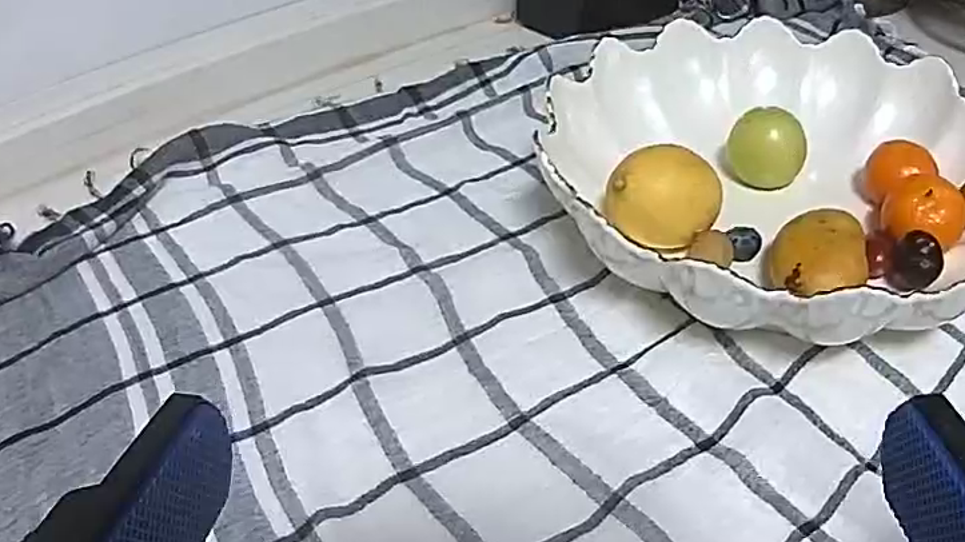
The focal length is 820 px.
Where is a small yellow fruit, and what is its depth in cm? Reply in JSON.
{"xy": [665, 187], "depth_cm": 40.1}
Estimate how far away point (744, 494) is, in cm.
30.8
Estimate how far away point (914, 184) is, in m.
0.410
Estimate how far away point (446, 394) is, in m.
0.361
